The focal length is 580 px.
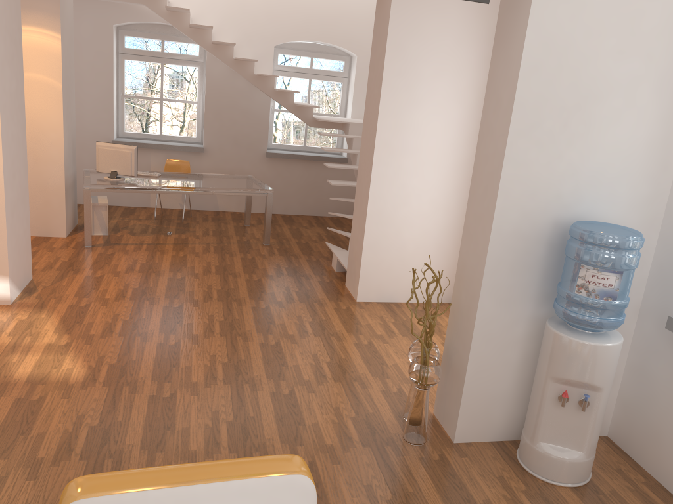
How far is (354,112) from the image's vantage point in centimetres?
936

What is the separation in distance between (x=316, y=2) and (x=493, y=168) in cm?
649

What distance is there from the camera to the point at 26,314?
4880 millimetres

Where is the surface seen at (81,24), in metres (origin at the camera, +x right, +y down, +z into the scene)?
(-3.57, -3.19, 8.18)

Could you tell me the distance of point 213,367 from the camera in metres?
4.30

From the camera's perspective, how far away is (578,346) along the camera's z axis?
315 centimetres

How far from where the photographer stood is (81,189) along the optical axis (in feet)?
28.9

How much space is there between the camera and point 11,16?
4779 millimetres

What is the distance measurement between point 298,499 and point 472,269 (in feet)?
5.97

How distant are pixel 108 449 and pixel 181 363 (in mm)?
1099

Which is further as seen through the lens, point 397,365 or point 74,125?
point 74,125

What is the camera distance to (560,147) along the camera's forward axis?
10.6 ft

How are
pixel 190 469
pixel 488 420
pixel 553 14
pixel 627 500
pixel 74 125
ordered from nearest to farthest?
pixel 190 469 → pixel 553 14 → pixel 627 500 → pixel 488 420 → pixel 74 125

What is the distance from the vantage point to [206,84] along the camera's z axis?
876cm

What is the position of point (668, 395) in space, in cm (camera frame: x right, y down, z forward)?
(196, 85, 344)

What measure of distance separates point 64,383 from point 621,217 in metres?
3.70

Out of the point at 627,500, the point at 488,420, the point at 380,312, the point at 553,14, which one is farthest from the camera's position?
the point at 380,312

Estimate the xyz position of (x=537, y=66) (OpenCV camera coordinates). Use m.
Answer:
(1.06, -0.98, 3.08)

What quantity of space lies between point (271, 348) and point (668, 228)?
9.64 feet

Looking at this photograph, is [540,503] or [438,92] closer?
[540,503]

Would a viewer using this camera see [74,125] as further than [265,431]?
Yes

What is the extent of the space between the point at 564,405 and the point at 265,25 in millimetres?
7290

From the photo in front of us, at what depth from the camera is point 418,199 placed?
228 inches
